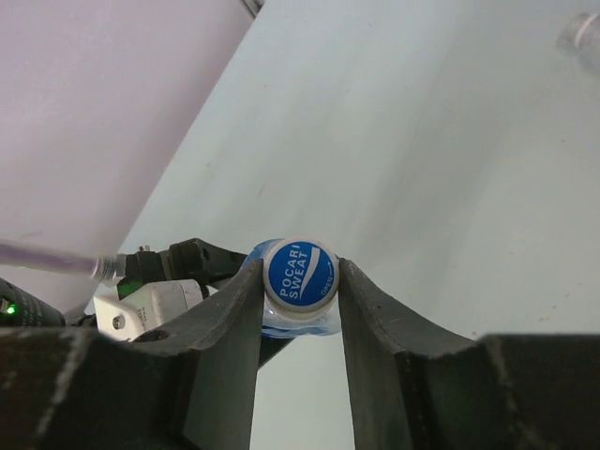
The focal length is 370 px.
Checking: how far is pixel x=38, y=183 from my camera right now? 0.585m
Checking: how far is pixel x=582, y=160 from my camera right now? 0.358m
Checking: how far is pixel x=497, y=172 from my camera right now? 0.393m
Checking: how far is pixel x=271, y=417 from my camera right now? 0.407m
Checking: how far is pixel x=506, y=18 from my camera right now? 0.461m
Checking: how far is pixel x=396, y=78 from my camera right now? 0.508m
